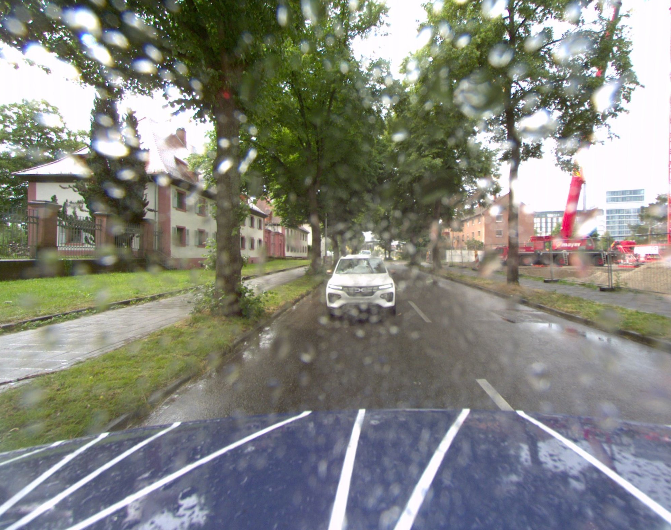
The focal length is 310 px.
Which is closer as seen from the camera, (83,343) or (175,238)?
(83,343)

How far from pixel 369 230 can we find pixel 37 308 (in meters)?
62.2

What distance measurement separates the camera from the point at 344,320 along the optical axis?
6.93 m

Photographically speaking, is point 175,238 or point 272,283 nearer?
point 272,283

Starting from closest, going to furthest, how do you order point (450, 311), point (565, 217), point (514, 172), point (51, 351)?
point (51, 351), point (450, 311), point (514, 172), point (565, 217)

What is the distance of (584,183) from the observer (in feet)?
120

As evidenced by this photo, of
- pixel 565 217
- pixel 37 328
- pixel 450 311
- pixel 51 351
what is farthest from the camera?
pixel 565 217

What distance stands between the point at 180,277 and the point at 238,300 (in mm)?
11300

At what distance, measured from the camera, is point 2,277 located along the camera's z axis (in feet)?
46.6

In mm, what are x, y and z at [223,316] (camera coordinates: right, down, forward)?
(-2199, 1019, 6448)

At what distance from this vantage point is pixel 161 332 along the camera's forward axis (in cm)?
648

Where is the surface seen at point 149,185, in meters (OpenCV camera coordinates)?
(-13.95, -6.02, 24.58)

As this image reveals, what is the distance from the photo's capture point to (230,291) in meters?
6.57

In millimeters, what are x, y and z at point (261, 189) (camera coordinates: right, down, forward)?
(-4542, -4712, 19654)

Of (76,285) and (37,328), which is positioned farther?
(76,285)

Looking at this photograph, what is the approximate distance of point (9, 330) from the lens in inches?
243

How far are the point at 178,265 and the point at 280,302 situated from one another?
766 inches

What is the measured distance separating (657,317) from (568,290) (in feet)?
17.7

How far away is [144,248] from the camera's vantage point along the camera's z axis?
74.0ft

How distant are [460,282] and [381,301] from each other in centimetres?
1042

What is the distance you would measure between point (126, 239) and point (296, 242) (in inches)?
1786

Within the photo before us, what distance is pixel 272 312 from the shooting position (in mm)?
8329

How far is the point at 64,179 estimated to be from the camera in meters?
25.0
